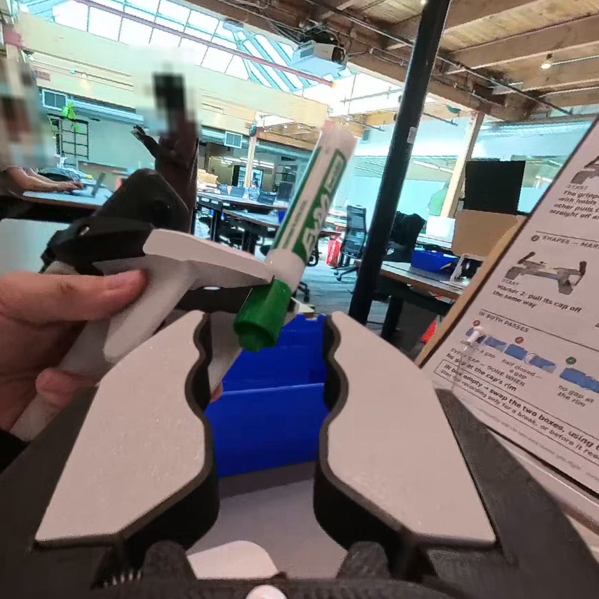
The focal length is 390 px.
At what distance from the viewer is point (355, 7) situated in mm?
5182

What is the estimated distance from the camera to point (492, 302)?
397 millimetres

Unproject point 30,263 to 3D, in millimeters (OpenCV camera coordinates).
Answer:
(-685, -81, 950)

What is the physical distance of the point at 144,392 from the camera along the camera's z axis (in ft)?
0.283

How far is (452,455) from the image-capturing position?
0.076m

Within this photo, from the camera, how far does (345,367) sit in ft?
0.327

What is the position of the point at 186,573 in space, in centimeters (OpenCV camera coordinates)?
(-1.7, 4.1, 5.2)

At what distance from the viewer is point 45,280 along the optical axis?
159 millimetres

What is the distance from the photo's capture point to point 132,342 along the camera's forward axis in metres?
0.142

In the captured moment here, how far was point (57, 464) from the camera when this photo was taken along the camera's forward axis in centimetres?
6.7

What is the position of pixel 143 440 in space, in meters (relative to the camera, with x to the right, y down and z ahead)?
(-0.032, 0.029, 0.073)

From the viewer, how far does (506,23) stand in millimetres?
5123
